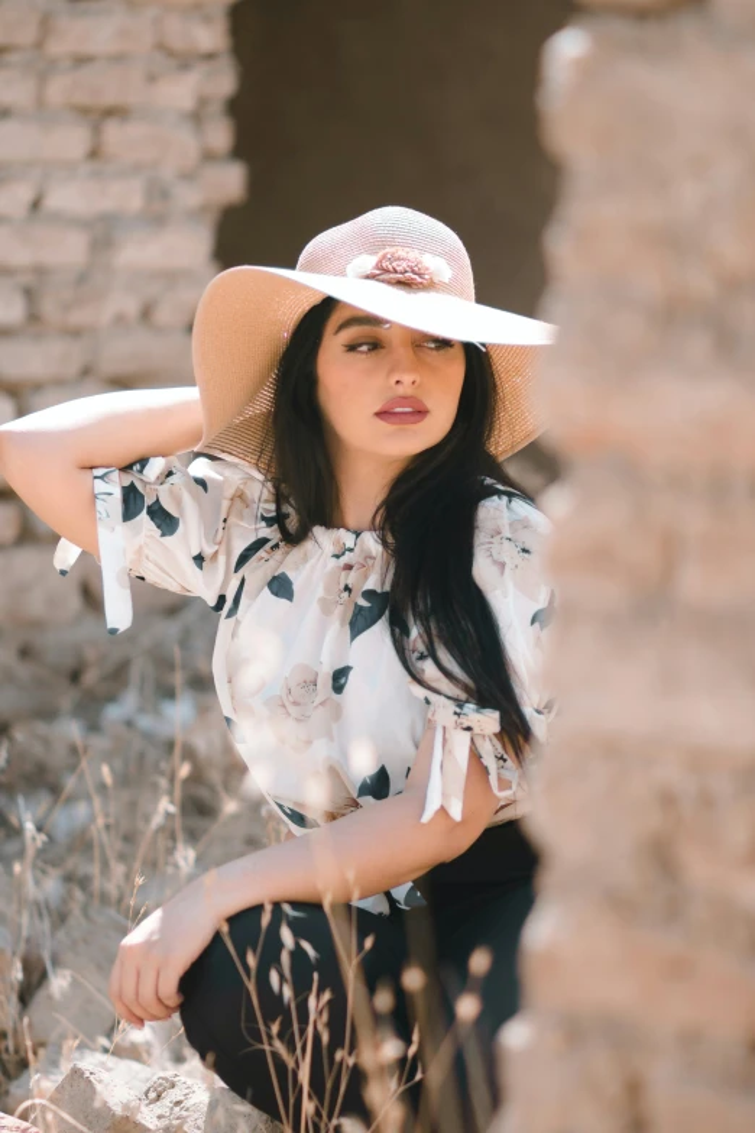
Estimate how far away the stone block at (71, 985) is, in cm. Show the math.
Edges: (81, 911), (61, 1044)
Real span ≈ 14.9 cm
Span in pixels = sqrt((81 - 61)^2 + (1044 - 911)^2) = 134 px
Focal length ≈ 3390 px
Depth = focal length * real span / span in pixels = 3390 * 14.9 / 134 = 376.9 cm
